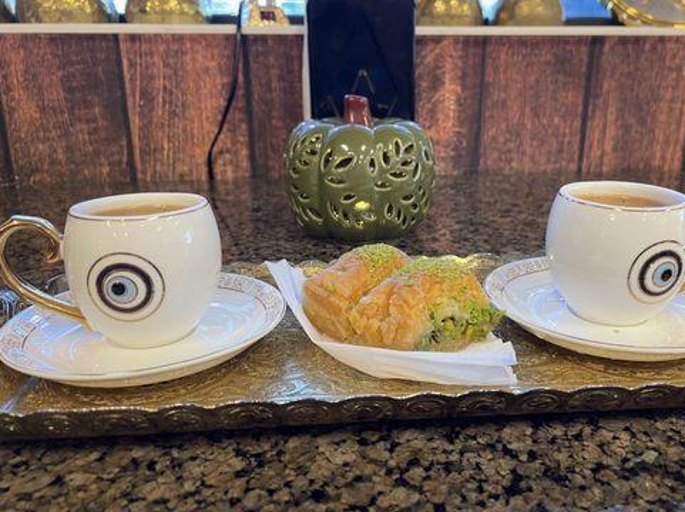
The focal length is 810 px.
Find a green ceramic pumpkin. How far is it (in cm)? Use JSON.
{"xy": [359, 175], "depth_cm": 60.8}
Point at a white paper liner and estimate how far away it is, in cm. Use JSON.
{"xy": [403, 363], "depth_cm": 39.8}
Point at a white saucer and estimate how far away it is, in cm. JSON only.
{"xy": [633, 343], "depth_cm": 43.1}
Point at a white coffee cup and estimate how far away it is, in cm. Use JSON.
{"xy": [628, 248], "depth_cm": 43.2}
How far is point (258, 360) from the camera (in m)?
0.421
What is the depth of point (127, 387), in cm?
39.2
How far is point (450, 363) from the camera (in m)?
0.394
